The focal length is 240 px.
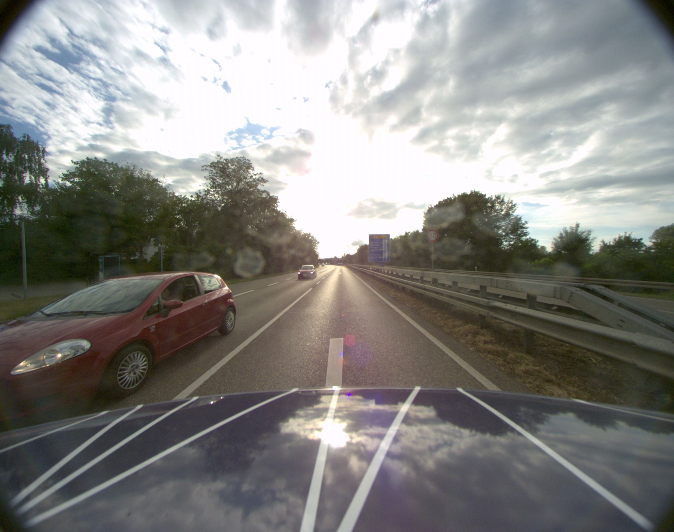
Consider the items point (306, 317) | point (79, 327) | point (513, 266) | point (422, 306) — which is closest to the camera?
point (79, 327)

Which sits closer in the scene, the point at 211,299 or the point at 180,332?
the point at 180,332

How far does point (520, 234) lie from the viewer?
2832cm

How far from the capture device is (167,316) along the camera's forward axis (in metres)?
3.36

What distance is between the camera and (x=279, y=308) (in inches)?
352

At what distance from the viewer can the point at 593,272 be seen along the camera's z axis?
26168 millimetres

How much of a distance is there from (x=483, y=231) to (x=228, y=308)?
31.8 meters

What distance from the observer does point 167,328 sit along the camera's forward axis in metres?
3.49

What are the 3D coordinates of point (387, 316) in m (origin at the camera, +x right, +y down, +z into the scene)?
(1.49, 1.44, 7.15)

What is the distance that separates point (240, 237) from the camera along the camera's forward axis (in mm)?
33272

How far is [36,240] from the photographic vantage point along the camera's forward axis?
21643 millimetres

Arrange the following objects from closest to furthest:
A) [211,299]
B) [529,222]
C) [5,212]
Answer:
1. [211,299]
2. [5,212]
3. [529,222]

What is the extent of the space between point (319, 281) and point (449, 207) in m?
24.7

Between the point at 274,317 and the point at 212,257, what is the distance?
2248 cm

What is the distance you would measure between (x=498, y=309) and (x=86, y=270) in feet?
120

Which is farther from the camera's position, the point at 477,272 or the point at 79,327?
the point at 477,272

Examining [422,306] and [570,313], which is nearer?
[570,313]

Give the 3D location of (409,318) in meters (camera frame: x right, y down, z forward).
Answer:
(2.05, 1.43, 6.81)

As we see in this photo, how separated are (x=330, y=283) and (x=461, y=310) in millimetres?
14377

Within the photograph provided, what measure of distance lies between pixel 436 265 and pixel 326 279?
25.9 m

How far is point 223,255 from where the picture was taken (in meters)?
26.4

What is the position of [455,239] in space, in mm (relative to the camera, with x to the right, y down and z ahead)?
(15917, -3896, 32025)

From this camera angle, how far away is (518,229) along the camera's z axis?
98.7 ft
